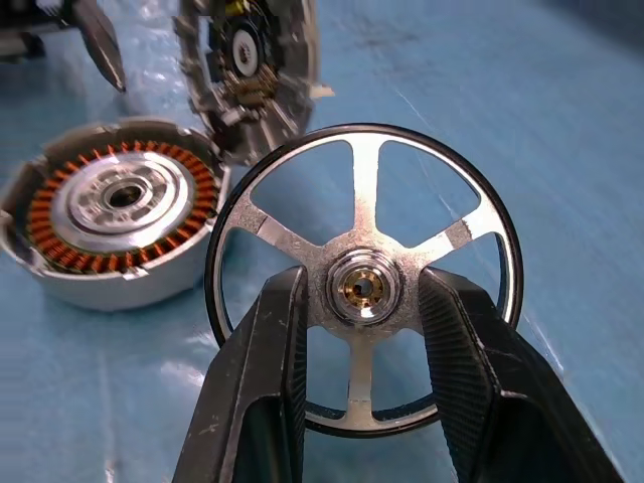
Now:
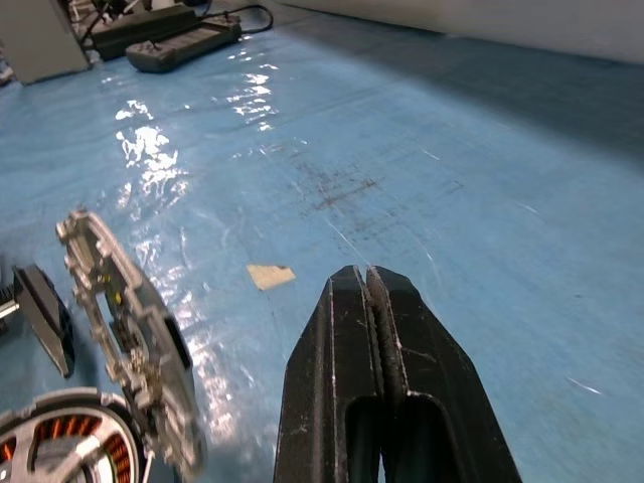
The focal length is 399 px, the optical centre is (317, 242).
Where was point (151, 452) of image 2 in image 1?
[228, 164]
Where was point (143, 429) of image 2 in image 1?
[223, 148]
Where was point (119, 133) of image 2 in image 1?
out of view
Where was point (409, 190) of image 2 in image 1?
[446, 49]
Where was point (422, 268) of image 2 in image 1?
[449, 109]
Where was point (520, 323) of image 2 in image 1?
[523, 162]
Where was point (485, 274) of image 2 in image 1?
[502, 124]
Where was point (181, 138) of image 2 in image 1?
out of view
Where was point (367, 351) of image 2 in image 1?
on the gripper
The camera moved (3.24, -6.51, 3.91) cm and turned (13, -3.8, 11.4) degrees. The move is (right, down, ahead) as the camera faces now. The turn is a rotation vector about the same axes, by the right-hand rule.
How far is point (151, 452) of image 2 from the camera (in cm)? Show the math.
Same point in image 1: (228, 164)
Lens distortion: small
Corrected for the turn = (228, 164) rotated by (-13, 3.8, -11.4) degrees = (252, 271)
Shift in y = 271 - 452 = -181 px
Pixels from centre = 271 - 242 = 29 px
Depth = (focal length × move down - pixels from centre × move ahead) / shift = (399 × (-6.51) - 29 × 3.91) / (-181) = (-2597.49 - 113.39) / (-181) = -2710.88 / (-181) = 15.0 cm
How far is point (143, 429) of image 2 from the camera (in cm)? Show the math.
Same point in image 1: (223, 148)
Lens distortion: small
Corrected for the turn = (223, 148) rotated by (-13, 3.8, -11.4) degrees = (245, 257)
Shift in y = 257 - 429 = -172 px
Pixels from centre = 257 - 242 = 15 px
Depth = (focal length × move down - pixels from centre × move ahead) / shift = (399 × (-6.51) - 15 × 3.91) / (-172) = (-2597.49 - 58.65) / (-172) = -2656.14 / (-172) = 15.4 cm
